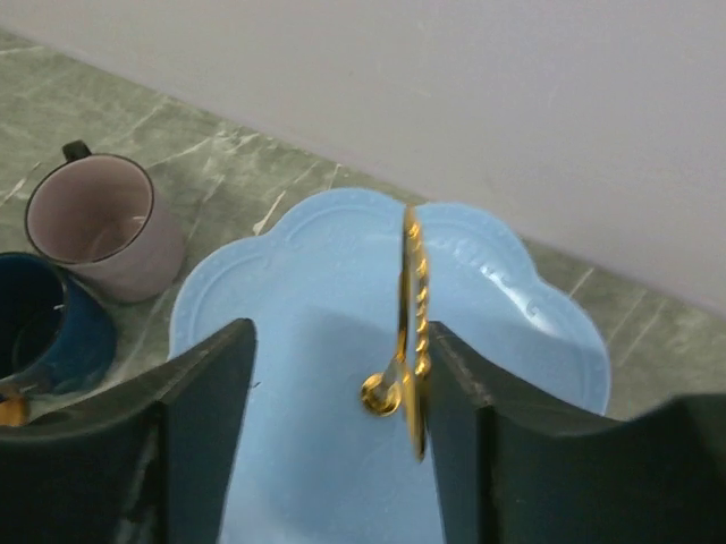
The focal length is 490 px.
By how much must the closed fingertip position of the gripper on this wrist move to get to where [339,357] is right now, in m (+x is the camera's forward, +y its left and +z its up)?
(0.028, 0.001, -0.013)

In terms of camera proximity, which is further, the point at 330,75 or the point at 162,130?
the point at 162,130

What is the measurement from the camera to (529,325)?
17.8 centimetres

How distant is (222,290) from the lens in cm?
18.0

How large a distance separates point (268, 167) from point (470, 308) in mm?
325

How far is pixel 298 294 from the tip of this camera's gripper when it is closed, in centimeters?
3.9

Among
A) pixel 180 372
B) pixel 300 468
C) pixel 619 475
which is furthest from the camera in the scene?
pixel 300 468

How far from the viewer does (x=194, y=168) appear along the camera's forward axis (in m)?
0.455

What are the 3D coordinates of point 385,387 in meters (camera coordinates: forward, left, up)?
(0.172, -0.008, -0.040)

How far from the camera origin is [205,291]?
0.178 m

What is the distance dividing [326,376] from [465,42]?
0.240m

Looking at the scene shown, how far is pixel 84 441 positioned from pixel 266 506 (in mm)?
111

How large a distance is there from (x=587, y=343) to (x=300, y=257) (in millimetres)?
108

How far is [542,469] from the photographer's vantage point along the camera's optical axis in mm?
54

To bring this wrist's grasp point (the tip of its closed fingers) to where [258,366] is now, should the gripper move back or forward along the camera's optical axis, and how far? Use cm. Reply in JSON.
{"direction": "forward", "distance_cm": 2.5}

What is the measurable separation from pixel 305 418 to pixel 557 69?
25.7cm

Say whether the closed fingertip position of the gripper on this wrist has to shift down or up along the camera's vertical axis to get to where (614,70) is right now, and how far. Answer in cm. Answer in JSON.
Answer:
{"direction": "up", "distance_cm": 13.5}

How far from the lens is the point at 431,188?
44.0 cm

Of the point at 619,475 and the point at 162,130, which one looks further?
the point at 162,130

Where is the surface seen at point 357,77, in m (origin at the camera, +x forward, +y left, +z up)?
(0.372, 0.004, 0.148)

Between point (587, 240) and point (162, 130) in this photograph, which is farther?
point (162, 130)

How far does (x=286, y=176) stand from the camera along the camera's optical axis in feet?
1.487

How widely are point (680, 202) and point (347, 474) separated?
30.6 centimetres

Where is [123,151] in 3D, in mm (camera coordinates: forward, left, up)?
(461, 228, 115)

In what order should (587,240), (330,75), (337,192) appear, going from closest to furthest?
1. (337,192)
2. (330,75)
3. (587,240)

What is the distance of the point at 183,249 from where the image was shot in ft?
1.330

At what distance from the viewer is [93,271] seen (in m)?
0.327
